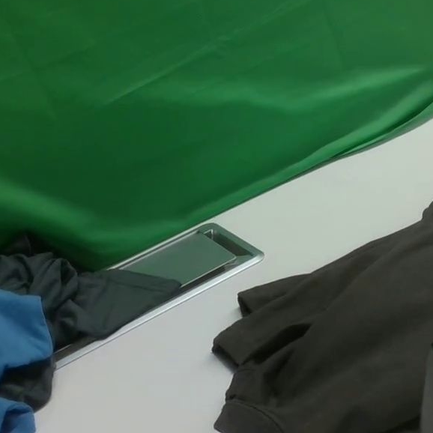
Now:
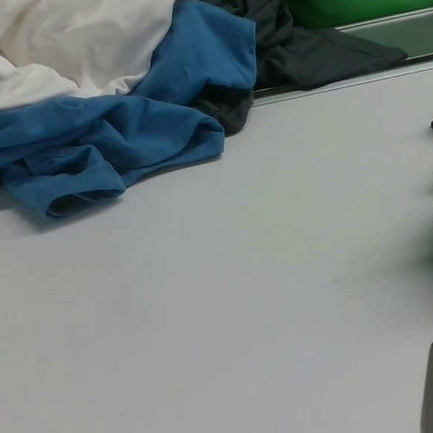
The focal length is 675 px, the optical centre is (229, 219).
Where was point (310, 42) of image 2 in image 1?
[97, 288]
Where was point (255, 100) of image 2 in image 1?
[57, 363]
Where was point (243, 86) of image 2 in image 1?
[42, 358]
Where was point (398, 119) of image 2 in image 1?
[185, 351]
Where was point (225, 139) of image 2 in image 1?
[35, 417]
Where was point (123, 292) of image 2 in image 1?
out of view
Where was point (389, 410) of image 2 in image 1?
out of view
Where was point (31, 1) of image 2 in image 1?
out of view
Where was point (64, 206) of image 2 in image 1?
out of view
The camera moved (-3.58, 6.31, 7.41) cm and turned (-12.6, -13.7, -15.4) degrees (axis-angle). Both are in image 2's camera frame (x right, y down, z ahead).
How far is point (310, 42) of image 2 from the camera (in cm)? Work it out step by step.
Same point in image 1: (97, 288)
Lens distortion: small
Corrected for the turn = (97, 288) rotated by (12.6, 13.7, 15.4) degrees = (265, 125)
Shift in y = 125 − 42 = 83 px
Pixels from centre = 125 − 219 = -94 px
Depth = (focal length × move down − pixels from centre × move ahead) / shift = (675 × 6.31 − (-94) × 7.41) / 83 = (4259.25 − (-696.54)) / 83 = 4955.79 / 83 = 59.7 cm
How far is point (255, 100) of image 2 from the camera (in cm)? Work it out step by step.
Same point in image 1: (57, 363)
Lens distortion: small
Corrected for the turn = (57, 363) rotated by (12.6, 13.7, 15.4) degrees = (211, 184)
Shift in y = 184 − 100 = 84 px
Pixels from centre = 184 − 219 = -35 px
Depth = (focal length × move down − pixels from centre × move ahead) / shift = (675 × 6.31 − (-35) × 7.41) / 84 = (4259.25 − (-259.35)) / 84 = 4518.6 / 84 = 53.8 cm
